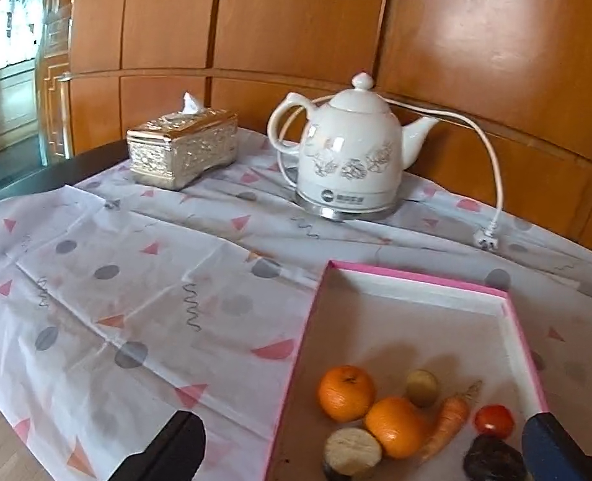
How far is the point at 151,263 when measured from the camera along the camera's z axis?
40.9 centimetres

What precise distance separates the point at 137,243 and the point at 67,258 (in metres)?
0.095

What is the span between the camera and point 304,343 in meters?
0.282

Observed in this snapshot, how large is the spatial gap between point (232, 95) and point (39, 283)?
0.548 meters

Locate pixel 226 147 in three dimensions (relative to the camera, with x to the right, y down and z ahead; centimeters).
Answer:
(-12.6, -16.6, 65.9)

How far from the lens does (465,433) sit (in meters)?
0.228

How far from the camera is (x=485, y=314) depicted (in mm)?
345

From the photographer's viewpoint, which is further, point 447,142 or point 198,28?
point 198,28

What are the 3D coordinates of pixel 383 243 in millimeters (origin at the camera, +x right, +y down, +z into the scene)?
(99, 3, 428)

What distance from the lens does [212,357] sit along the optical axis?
29.2cm

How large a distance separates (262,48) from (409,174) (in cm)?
37.9

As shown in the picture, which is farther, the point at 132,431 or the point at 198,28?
the point at 198,28

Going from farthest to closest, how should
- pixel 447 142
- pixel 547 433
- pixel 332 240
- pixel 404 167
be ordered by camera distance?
1. pixel 447 142
2. pixel 404 167
3. pixel 332 240
4. pixel 547 433

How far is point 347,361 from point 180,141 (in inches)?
16.88

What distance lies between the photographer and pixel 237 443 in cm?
22.4

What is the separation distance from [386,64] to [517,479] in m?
0.592

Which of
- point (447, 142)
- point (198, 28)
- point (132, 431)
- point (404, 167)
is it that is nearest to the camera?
point (132, 431)

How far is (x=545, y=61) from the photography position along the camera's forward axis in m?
0.420

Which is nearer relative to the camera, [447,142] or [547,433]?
[547,433]

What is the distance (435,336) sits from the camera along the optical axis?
12.53 inches

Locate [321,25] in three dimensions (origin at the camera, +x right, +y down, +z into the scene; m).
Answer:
(0.028, -0.383, 0.597)

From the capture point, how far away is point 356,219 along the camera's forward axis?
0.517 meters

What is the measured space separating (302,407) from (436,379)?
0.328 feet
